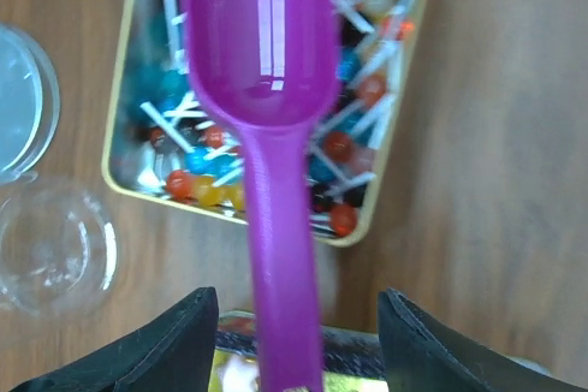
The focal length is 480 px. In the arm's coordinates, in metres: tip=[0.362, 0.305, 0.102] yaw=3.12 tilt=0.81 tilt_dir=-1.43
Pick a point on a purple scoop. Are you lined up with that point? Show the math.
Purple scoop: pixel (261, 19)
Where the gripper would land if lowered vertically: (303, 288)
Offset right in the picture ≈ -0.020 m
Offset up in the picture ≈ 0.103 m
Picture right, in the arm's axes = (cos(yaw), sin(yaw)) = (cos(3.12), sin(3.12)) = (-1.000, 0.022)
Picture up, in the arm's axes = (-sin(yaw), cos(yaw)) = (-0.022, -1.000)
Move = offset right · picture right + offset up · picture up = -0.020 · (-1.000, 0.022) + 0.103 · (-0.022, -1.000) = (0.018, -0.103) m
Target = tip + move = (0.362, 0.305) + (0.018, -0.103) = (0.380, 0.202) m
Length of the move = √(0.018² + (-0.103)²) = 0.105 m
Lined up (within 0.02 m)? 0.105 ≥ 0.02, so no
